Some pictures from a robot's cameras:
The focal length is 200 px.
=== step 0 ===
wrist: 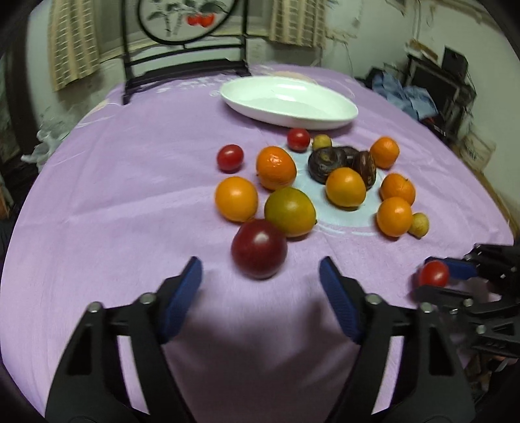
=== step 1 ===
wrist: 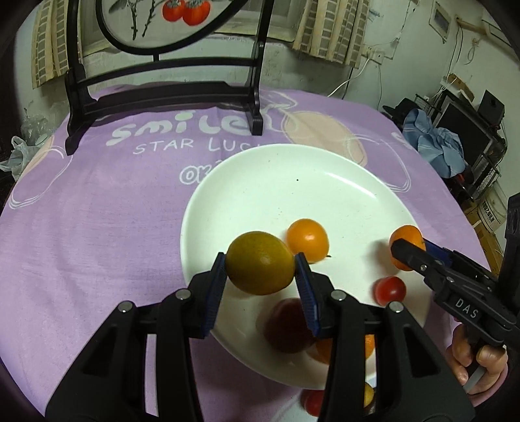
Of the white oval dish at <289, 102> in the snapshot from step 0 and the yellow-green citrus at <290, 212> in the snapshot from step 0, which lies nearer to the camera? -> Weighing the white oval dish at <289, 102> in the snapshot from step 0 against the yellow-green citrus at <290, 212> in the snapshot from step 0 for camera distance, the nearer is the yellow-green citrus.
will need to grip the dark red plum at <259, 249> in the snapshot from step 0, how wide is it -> To fit around the dark red plum at <259, 249> in the snapshot from step 0, the fingers should spread 35 mm.
